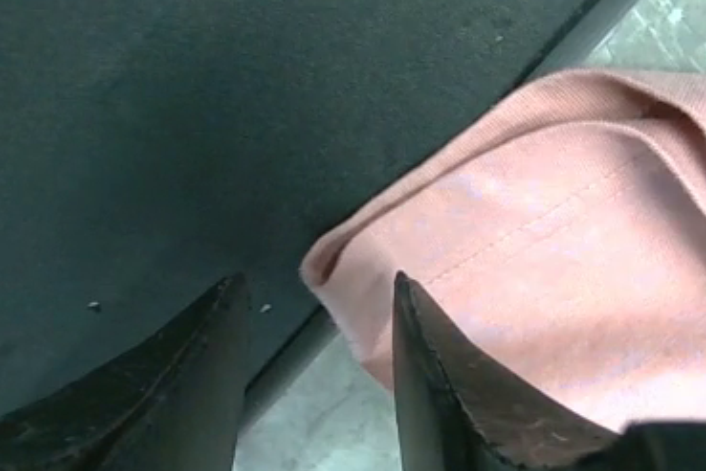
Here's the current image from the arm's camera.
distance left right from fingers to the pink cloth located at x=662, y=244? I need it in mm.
Right by 74 millimetres
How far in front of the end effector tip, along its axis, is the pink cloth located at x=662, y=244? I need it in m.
Around 0.015 metres
